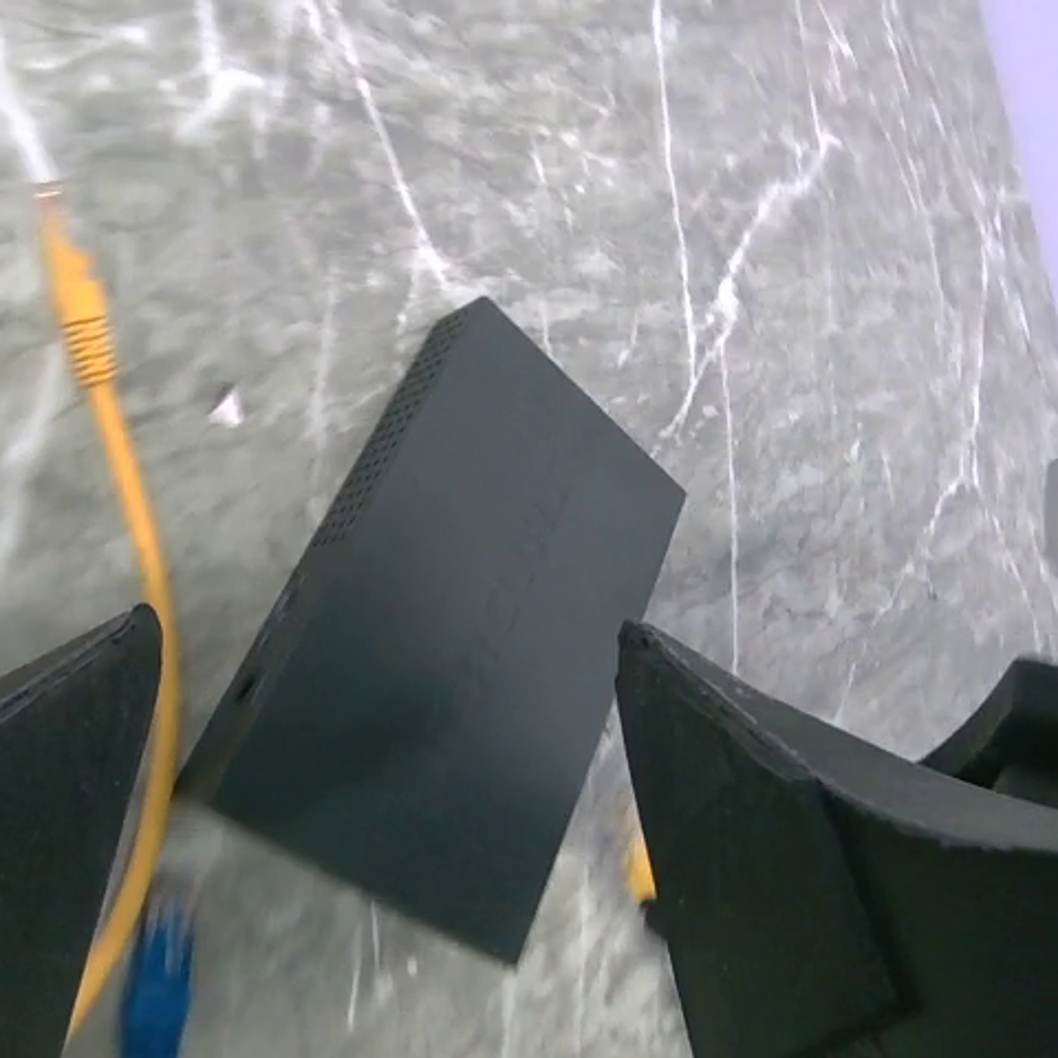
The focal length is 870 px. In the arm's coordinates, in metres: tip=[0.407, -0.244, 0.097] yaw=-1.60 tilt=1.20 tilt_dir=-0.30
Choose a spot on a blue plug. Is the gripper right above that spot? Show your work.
Blue plug: at (155, 1008)
Spot straight below the gripper: (211, 666)
Gap right in the picture ≈ -0.010 m
Gap up in the picture ≈ -0.075 m
Picture right, in the arm's axes = (cos(yaw), sin(yaw)) = (cos(-1.60), sin(-1.60)) = (-0.029, -1.000)
Picture up, in the arm's axes = (-sin(yaw), cos(yaw)) = (1.000, -0.029)
Move = gap right × picture right + gap up × picture up = -0.010 × (-0.029, -1.000) + (-0.075) × (1.000, -0.029) = (-0.075, 0.012) m
New position = tip + move = (0.407, -0.244) + (-0.075, 0.012) = (0.332, -0.232) m
Length of the move = √((-0.075)² + 0.012²) = 0.076 m
Lined up (within 0.02 m)? 0.076 ≥ 0.02, so no
